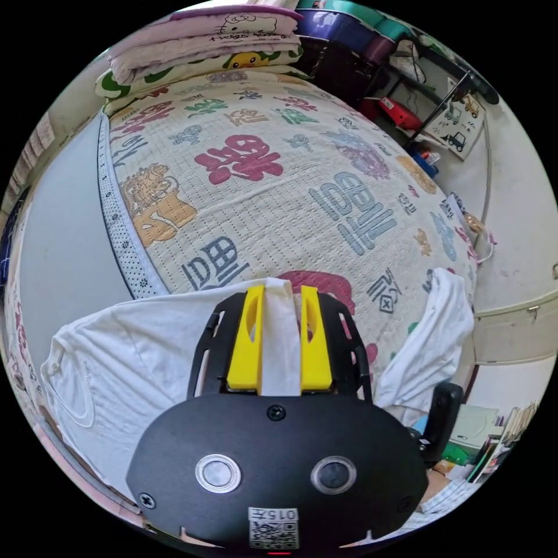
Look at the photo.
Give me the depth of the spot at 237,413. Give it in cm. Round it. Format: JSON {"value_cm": 4}
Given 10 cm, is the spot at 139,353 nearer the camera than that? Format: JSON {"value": false}
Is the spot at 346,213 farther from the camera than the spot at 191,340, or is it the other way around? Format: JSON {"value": "spot at 346,213"}
